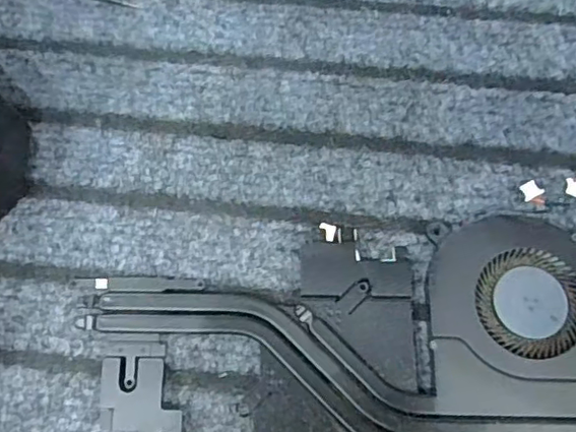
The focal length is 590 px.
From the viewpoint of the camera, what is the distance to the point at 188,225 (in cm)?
25.3

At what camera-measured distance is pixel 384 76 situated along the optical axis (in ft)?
0.898

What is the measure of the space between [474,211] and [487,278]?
3.0 centimetres

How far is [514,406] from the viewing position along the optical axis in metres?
0.227

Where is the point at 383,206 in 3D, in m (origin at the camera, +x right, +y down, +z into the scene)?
(0.040, -0.004, 0.257)

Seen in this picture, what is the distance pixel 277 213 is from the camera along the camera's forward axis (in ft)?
0.837

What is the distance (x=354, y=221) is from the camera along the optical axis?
0.255 meters

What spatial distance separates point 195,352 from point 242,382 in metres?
0.022

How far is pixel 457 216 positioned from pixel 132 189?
14.0cm

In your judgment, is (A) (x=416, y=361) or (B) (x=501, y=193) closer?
(A) (x=416, y=361)

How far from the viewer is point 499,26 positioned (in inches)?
11.12

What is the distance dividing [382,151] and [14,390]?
0.182 m

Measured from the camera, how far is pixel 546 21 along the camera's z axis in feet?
0.929

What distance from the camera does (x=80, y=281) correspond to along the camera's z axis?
0.240m

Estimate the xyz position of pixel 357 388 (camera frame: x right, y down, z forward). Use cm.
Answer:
(2.6, 6.6, 23.0)

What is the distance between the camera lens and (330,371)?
231mm

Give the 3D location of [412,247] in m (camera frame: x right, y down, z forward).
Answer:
(0.052, 0.013, 0.253)

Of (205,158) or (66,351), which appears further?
(205,158)

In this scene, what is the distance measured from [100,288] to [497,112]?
18.9cm

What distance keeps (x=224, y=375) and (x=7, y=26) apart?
0.193m
